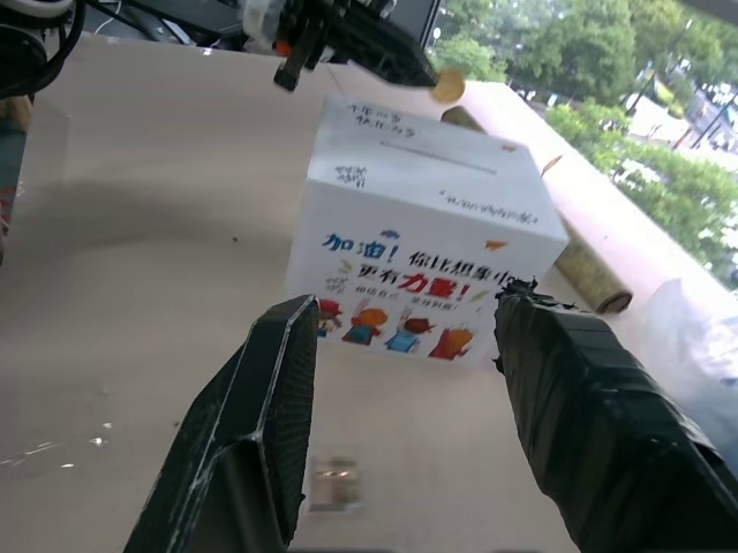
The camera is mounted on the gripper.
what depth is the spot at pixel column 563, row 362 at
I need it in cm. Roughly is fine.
7 centimeters
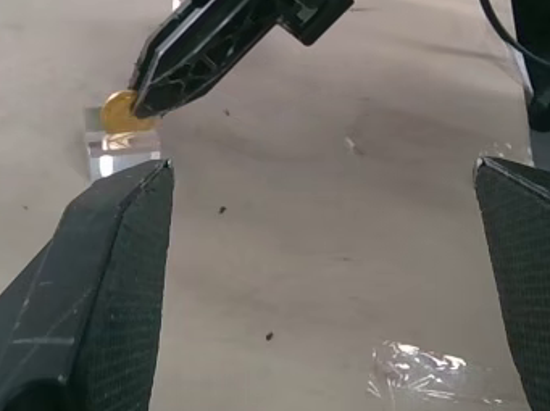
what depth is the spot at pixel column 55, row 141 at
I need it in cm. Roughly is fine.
26 centimeters
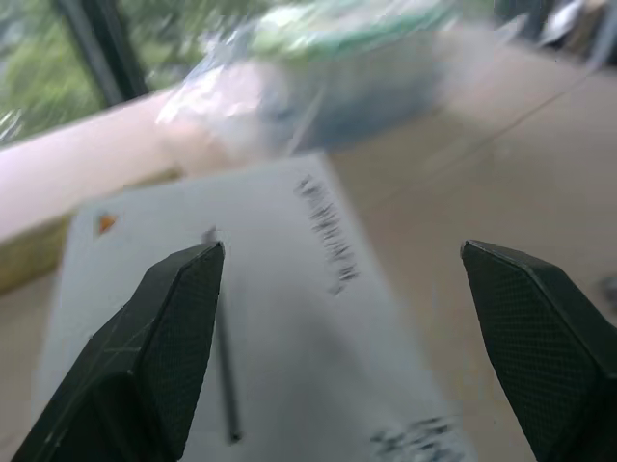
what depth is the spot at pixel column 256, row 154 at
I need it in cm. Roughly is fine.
36 centimeters
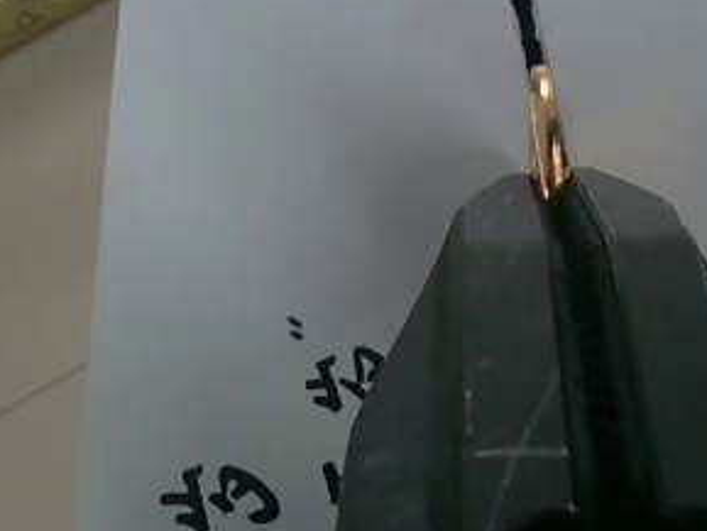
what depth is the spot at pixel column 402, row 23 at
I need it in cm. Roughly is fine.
12 centimeters
